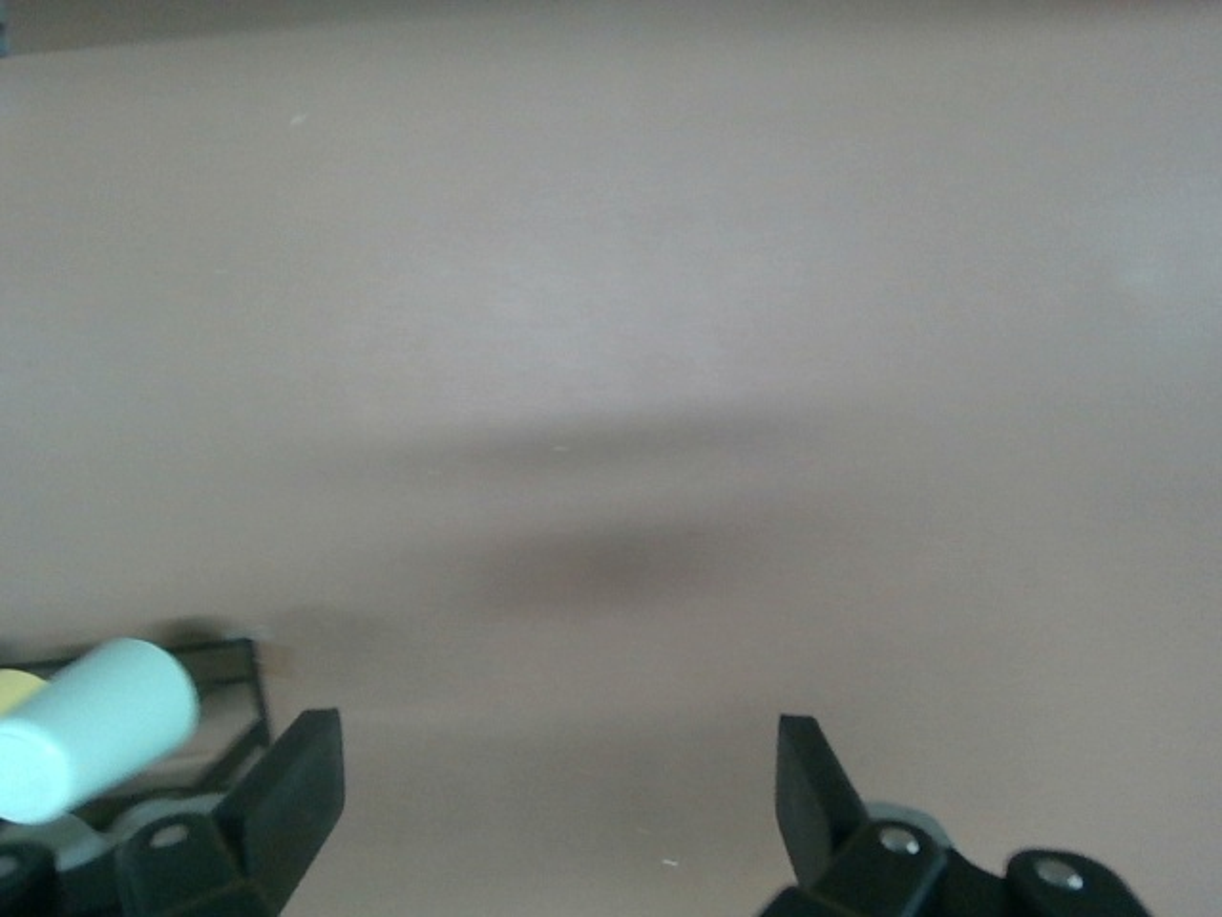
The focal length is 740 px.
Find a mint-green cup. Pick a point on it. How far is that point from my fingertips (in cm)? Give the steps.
Where the fingertips would meet: at (567, 730), depth ≈ 16.4 cm
Mint-green cup: at (96, 725), depth ≈ 38.7 cm
Forward = object depth − fingertip depth = 38.7 − 16.4 = 22.3 cm
Right of the fingertips ≈ -26.4 cm
Down from the fingertips ≈ 8.0 cm
Distance = √(forward² + right² + down²) = √(22.3² + (-26.4)² + 8.0²) = 35.5 cm
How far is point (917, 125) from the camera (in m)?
0.488
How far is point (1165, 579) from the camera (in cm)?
54.0
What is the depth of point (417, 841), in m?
0.553
